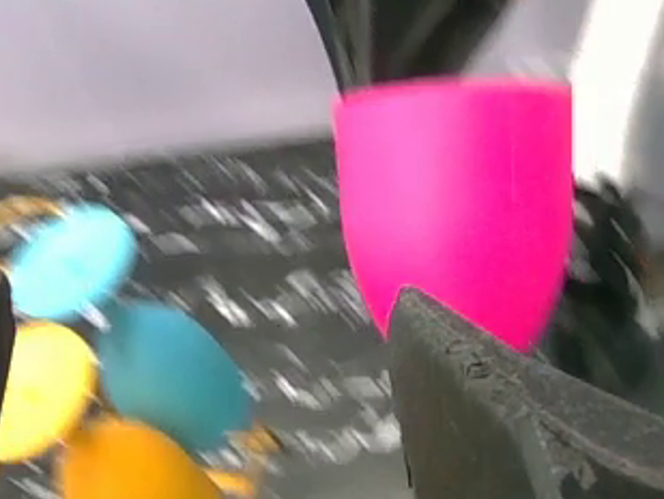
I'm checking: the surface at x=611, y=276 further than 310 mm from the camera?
Yes.
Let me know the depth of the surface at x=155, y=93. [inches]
About 39 in.
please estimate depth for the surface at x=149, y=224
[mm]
About 949 mm.
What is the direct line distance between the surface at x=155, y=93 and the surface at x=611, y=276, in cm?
About 56 cm.
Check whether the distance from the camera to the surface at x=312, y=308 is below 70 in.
Yes.
